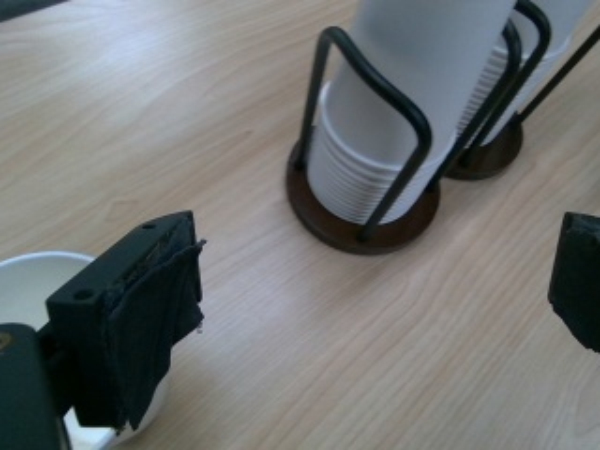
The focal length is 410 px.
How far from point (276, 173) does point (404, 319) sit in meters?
0.129

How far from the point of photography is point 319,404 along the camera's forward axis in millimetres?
220

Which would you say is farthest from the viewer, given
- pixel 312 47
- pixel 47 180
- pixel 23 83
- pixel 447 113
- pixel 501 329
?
pixel 312 47

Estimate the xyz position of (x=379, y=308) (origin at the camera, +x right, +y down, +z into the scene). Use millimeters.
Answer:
(49, 51, 247)

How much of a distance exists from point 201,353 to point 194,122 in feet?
0.530

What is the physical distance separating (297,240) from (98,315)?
20.0cm

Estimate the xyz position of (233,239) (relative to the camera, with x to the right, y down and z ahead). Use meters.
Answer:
(-0.041, 0.009, 0.260)

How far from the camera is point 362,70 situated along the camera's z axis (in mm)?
153

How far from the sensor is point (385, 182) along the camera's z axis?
0.213m

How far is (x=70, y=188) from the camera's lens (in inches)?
10.48

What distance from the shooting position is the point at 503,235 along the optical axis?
0.278 meters

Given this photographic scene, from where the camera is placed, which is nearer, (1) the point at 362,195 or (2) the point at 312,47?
(1) the point at 362,195

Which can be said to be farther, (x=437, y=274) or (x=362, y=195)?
(x=437, y=274)

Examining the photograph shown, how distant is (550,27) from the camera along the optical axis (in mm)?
189

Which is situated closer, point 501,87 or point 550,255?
point 501,87

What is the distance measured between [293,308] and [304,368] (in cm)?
3.5

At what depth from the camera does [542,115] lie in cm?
33.6

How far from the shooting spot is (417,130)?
15.4cm

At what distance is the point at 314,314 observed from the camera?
0.242 metres

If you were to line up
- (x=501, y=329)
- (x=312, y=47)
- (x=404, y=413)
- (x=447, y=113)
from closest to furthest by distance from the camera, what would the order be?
(x=447, y=113)
(x=404, y=413)
(x=501, y=329)
(x=312, y=47)

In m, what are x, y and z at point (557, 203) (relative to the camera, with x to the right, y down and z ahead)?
(0.197, -0.017, 0.295)

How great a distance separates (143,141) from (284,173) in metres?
0.098

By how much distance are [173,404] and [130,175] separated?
0.145 meters
